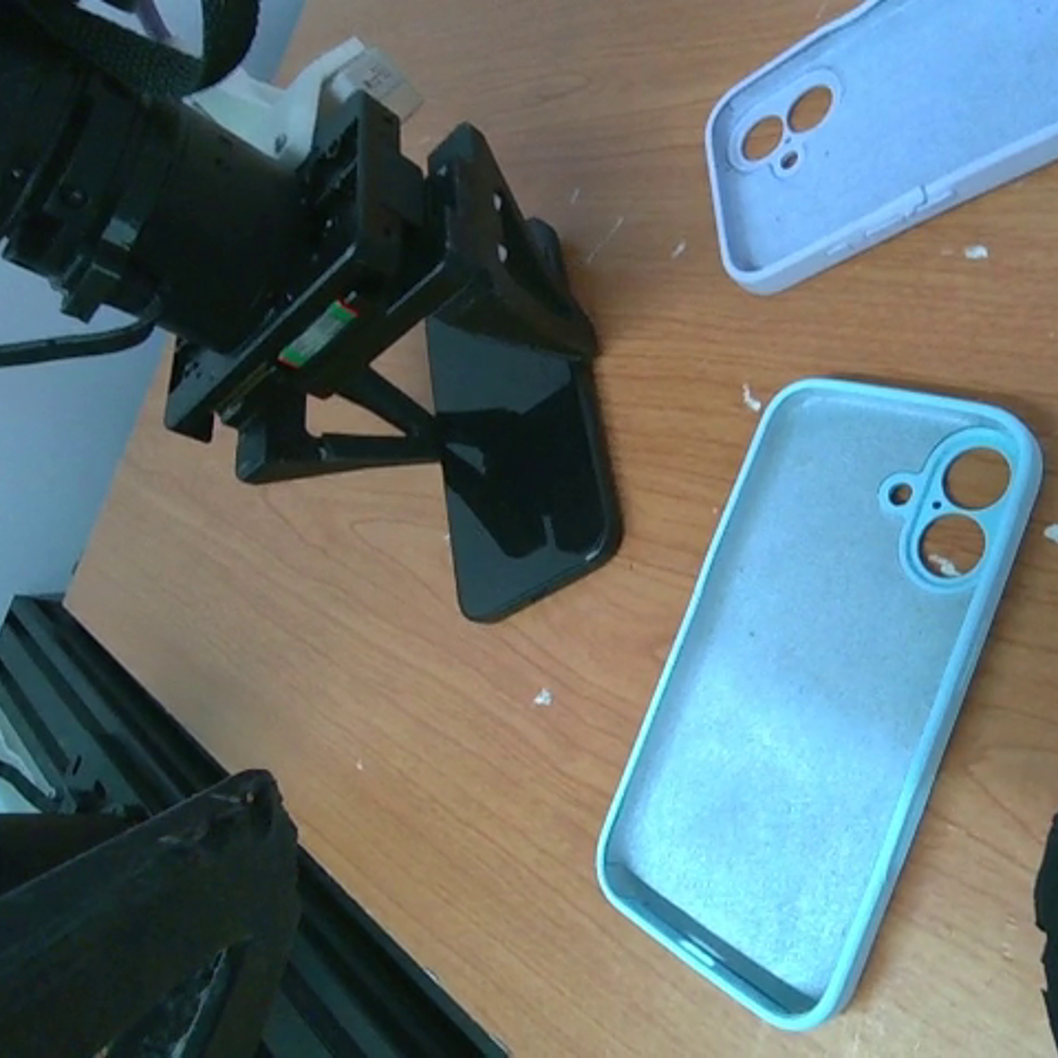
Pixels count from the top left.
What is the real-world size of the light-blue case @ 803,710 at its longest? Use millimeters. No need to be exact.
152mm
